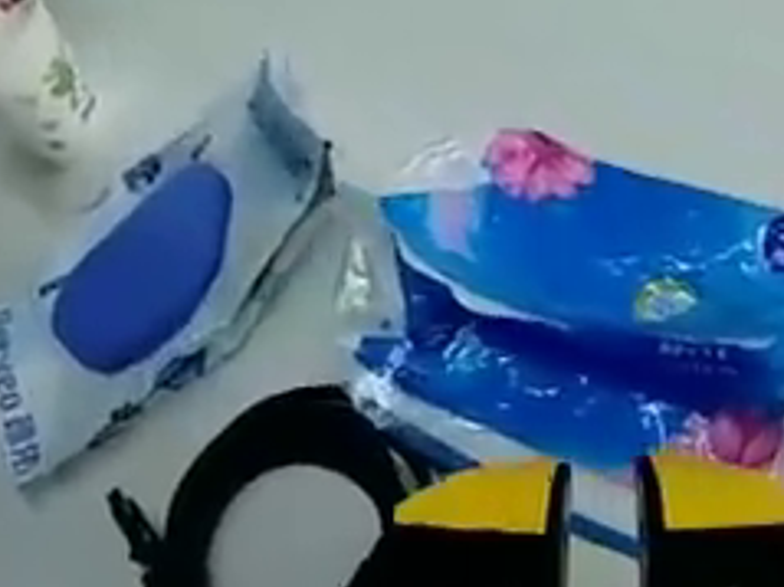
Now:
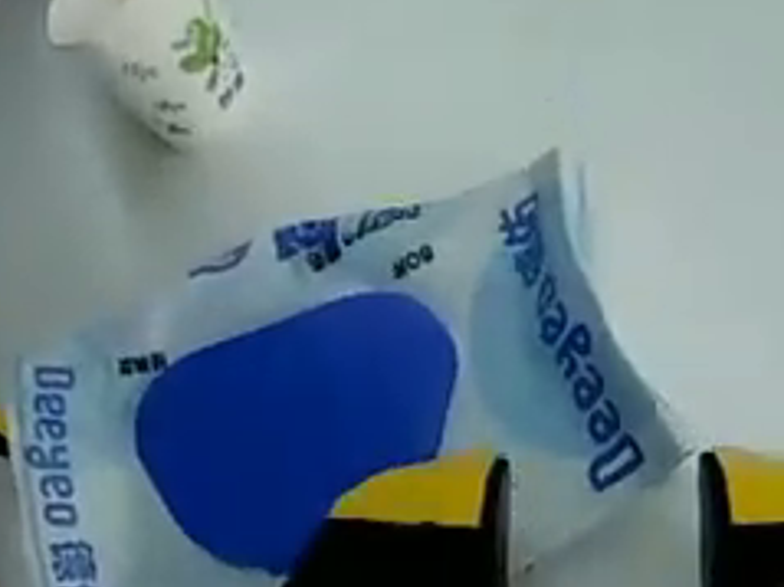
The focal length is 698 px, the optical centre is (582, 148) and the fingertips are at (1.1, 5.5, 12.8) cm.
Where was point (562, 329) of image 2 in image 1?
[290, 150]
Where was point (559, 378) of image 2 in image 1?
[282, 165]
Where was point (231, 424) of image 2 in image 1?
[109, 288]
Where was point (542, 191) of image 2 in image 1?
[265, 75]
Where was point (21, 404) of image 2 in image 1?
out of view
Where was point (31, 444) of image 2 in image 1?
out of view
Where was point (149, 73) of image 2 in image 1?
[30, 101]
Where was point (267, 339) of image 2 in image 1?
[123, 229]
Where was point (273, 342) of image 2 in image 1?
[128, 229]
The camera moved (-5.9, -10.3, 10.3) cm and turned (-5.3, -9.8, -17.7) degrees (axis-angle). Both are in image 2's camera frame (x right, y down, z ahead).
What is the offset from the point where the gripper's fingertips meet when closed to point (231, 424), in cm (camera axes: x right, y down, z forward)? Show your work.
Same point in image 1: (109, 288)
Lens distortion: too large to triangulate
Estimated depth: about 17.0 cm
Right of the camera: about -10.0 cm
Down from the camera: about 7.9 cm
From the fingertips = (right, down, depth) - fingertips = (-10.0, 7.9, 17.0) - (1.1, 5.5, 12.8) = (-11.1, 2.4, 4.2) cm
Between the fingers? no
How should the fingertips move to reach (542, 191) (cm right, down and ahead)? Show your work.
Same point in image 1: (265, 75)
Lens distortion: too large to triangulate
Estimated depth: about 19.9 cm
Right of the camera = (x - centre x) * depth / focal length = (542 - 582) * 19.9 / 698 = -1.1 cm
Down from the camera = (y - centre y) * depth / focal length = (191 - 148) * 19.9 / 698 = 1.2 cm
From the fingertips = (right, down, depth) - fingertips = (-1.1, 1.2, 19.9) - (1.1, 5.5, 12.8) = (-2.2, -4.3, 7.1) cm
Between the fingers? no
